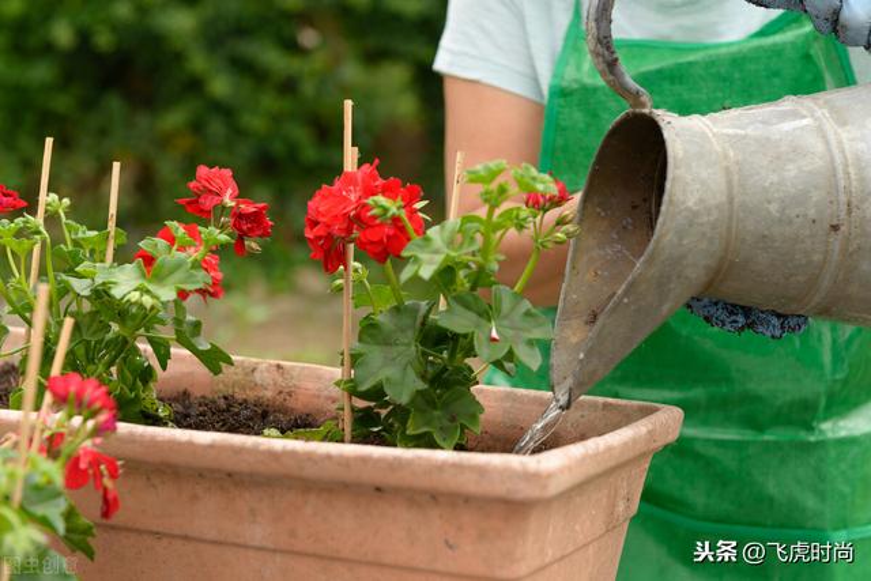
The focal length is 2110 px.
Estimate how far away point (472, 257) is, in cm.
167.5
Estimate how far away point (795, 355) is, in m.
2.21
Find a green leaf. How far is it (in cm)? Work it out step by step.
Location: (498, 324)
Edges: (448, 306), (550, 338)
Span in the image = √((550 − 448)² + (338 − 306)²) = 107 px
True span ≈ 8.4 cm
Depth = focal length × true span / span in the image = 2110 × 8.4 / 107 = 165.6 cm
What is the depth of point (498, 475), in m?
1.53
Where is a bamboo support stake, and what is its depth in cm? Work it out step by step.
Location: (347, 282)
Edges: (347, 100), (347, 442)
Span in the image = 442 − 100 = 342 px
True span ≈ 28.5 cm
Depth = focal length × true span / span in the image = 2110 × 28.5 / 342 = 175.8 cm
